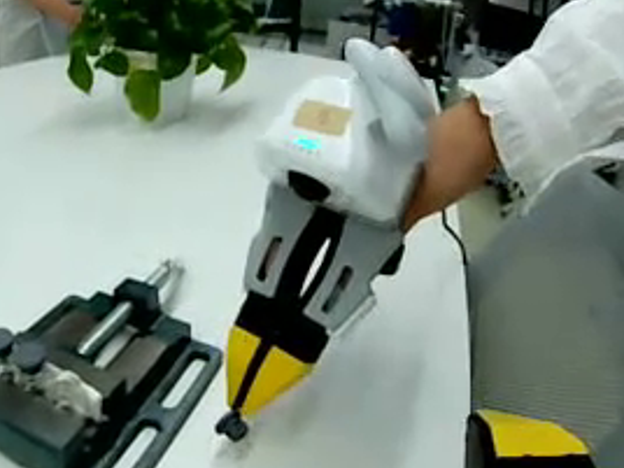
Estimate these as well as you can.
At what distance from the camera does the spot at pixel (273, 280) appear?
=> 27.2 cm
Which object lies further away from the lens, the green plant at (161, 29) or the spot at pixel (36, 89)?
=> the spot at pixel (36, 89)
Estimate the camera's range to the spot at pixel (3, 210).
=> 46.1 cm
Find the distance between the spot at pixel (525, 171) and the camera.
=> 28.1 cm
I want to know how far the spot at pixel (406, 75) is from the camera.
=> 20.3 cm
